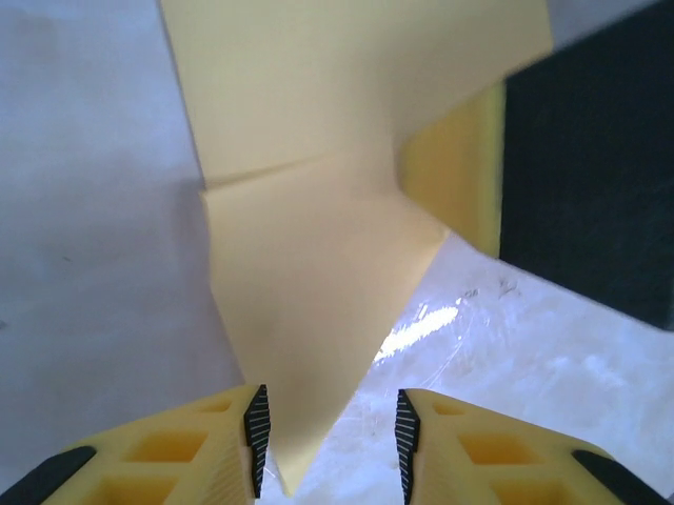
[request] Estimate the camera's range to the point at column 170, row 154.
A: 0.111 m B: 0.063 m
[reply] A
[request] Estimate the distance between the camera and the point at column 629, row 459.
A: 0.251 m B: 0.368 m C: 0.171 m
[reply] C
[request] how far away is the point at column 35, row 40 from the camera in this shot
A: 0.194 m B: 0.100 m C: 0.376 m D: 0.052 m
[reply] B
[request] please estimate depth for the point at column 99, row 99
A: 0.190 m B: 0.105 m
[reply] B
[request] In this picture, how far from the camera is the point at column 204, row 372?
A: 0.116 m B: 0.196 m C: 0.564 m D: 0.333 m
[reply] A
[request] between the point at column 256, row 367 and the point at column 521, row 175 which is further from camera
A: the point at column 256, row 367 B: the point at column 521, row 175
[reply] A
